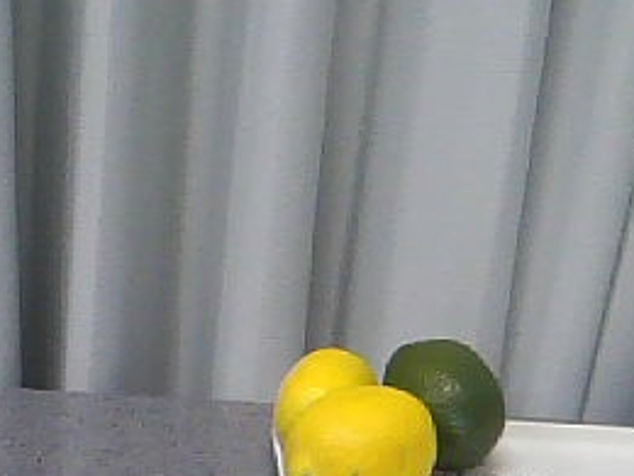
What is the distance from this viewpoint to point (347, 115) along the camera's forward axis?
29.56 inches

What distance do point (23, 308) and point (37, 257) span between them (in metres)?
0.035

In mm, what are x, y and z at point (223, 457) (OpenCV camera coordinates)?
(-51, 120, 649)

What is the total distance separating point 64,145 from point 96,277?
83 mm

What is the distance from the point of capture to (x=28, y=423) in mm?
673

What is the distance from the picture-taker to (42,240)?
75.4 centimetres

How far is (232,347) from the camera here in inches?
29.71

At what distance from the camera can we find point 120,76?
0.723 m

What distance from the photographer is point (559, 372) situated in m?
0.767

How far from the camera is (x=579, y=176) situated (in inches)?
29.23

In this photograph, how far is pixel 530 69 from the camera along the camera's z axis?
0.716 metres

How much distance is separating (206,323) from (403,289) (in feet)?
0.430

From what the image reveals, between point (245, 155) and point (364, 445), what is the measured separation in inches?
9.63

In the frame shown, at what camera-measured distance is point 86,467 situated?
619 mm

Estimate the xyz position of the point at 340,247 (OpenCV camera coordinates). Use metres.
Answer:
(0.015, 0.006, 0.775)

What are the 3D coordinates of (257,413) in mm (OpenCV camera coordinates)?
(-36, 106, 719)

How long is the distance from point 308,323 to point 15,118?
0.724 feet

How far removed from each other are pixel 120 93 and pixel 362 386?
0.827 ft
